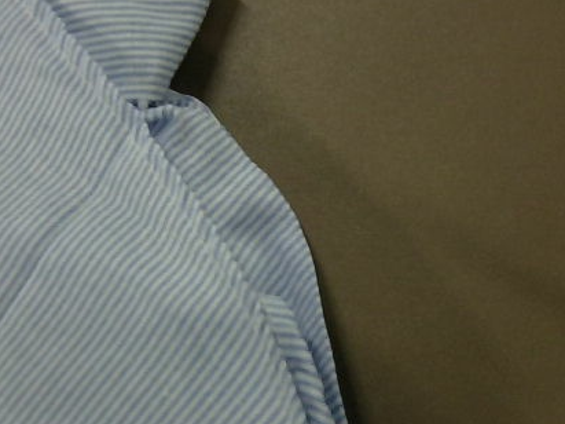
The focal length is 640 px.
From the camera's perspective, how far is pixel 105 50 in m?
0.183

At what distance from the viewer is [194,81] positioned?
19.2 centimetres

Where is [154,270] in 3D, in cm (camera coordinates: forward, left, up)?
(16.5, 3.3, -1.5)

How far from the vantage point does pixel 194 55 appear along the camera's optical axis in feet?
0.637

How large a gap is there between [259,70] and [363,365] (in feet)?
0.292

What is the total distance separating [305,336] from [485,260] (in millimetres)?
50

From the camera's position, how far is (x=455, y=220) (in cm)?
16.7

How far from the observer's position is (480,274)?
0.162m

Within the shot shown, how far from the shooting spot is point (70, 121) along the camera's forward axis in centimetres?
18.1

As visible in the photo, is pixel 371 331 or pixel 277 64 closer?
pixel 371 331

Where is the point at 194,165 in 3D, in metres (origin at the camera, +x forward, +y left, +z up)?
(0.176, 0.024, 0.013)

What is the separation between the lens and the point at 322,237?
0.569ft

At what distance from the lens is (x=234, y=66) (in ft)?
0.623

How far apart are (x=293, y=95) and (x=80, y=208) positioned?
6.8 centimetres

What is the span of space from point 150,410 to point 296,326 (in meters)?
0.042

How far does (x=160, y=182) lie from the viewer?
0.170m

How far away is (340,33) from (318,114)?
25 mm

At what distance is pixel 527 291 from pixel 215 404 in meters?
0.082

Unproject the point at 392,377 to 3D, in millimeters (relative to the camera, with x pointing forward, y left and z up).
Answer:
(162, -28, -42)

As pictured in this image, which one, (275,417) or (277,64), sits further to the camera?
(277,64)
